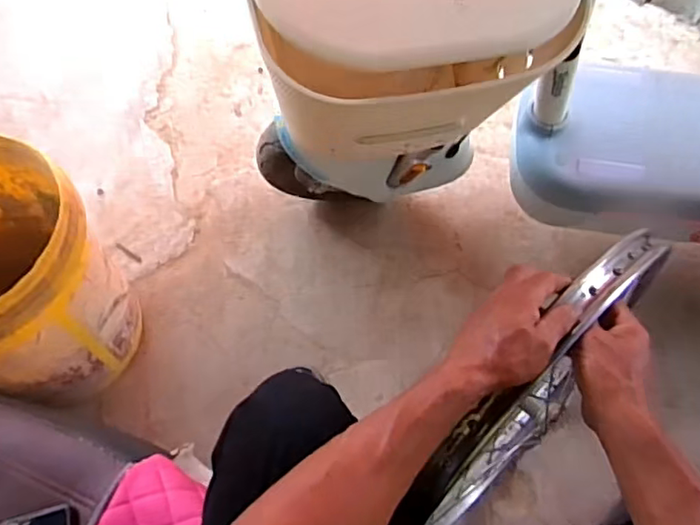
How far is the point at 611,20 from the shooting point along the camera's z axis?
1.417 metres

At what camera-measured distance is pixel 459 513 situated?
34.48 inches

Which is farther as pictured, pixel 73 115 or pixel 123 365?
pixel 73 115

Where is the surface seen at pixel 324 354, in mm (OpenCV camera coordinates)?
(-39, 161, 1044)

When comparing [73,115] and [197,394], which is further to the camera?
[73,115]

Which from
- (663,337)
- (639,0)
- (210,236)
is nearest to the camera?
(663,337)

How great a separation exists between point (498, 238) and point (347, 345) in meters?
0.367

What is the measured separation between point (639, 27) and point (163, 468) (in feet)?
4.621

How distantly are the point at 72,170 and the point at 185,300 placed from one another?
0.384 m

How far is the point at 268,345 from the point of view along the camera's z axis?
3.426 ft

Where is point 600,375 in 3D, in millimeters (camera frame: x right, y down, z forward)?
(214, 96, 484)

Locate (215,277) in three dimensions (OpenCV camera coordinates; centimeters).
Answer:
(-24.4, 2.7, 112.0)

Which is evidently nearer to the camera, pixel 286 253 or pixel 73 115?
pixel 286 253

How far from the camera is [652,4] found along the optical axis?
1.451 metres

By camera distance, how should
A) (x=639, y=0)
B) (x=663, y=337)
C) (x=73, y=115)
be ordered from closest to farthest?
1. (x=663, y=337)
2. (x=73, y=115)
3. (x=639, y=0)

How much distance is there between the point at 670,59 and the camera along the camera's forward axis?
134.4 centimetres

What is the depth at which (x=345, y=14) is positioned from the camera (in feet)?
1.577

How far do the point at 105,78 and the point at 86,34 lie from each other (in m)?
0.168

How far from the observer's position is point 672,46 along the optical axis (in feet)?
4.422

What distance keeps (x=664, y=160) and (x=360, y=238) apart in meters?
0.548

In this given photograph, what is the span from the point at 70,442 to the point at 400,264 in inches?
24.65

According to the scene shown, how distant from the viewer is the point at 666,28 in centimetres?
136.2

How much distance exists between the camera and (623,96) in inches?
36.87
